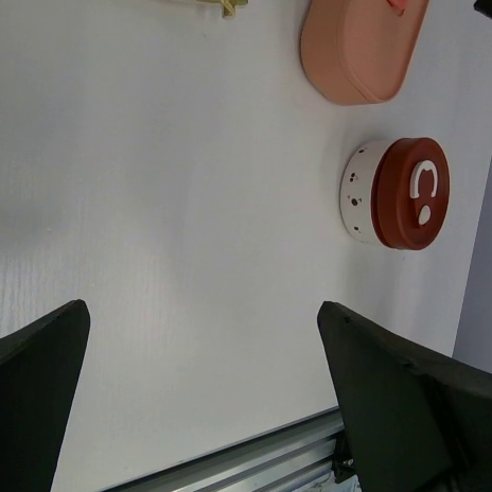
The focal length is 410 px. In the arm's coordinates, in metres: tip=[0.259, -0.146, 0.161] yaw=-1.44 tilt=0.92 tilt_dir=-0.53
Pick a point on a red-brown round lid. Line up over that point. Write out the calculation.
Red-brown round lid: at (414, 177)
Going straight down, the gripper lands at: (62, 253)
Gap right in the picture ~ 0.321 m
Gap up in the picture ~ 0.052 m
Picture right, in the arm's axes = (cos(yaw), sin(yaw)) = (cos(-1.44), sin(-1.44)) = (0.130, -0.991)
Picture up, in the arm's axes = (-sin(yaw), cos(yaw)) = (0.991, 0.130)
Move = gap right * picture right + gap up * picture up = 0.321 * (0.130, -0.991) + 0.052 * (0.991, 0.130) = (0.093, -0.311) m
Goal = tip + move = (0.259, -0.146) + (0.093, -0.311) = (0.352, -0.457) m
Distance to move = sqrt(0.093**2 + (-0.311)**2) = 0.325 m
Lined up before moving (within 0.02 m)? 0.325 >= 0.02, so no
